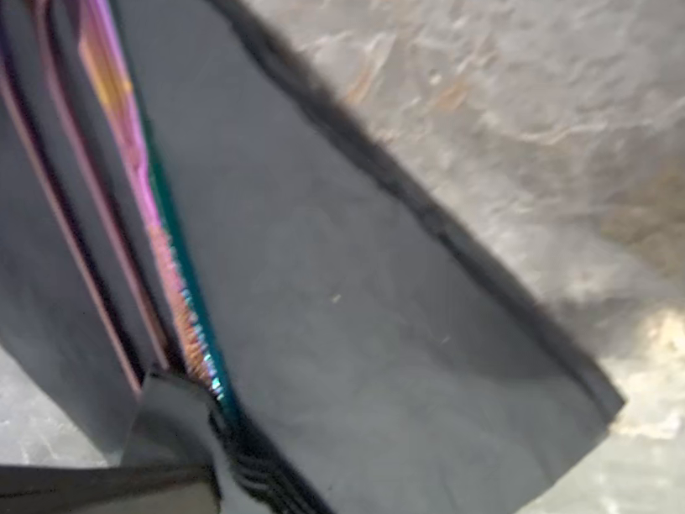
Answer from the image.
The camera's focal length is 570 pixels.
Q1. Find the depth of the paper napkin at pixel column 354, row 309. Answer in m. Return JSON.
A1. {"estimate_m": 0.139}

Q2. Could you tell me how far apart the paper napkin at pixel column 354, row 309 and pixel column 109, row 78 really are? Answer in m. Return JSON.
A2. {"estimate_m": 0.086}

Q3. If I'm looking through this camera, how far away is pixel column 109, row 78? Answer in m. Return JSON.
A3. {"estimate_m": 0.166}

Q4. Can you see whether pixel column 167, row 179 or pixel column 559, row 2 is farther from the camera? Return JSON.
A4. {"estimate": "pixel column 167, row 179"}

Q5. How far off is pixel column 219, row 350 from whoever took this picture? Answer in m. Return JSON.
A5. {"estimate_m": 0.180}

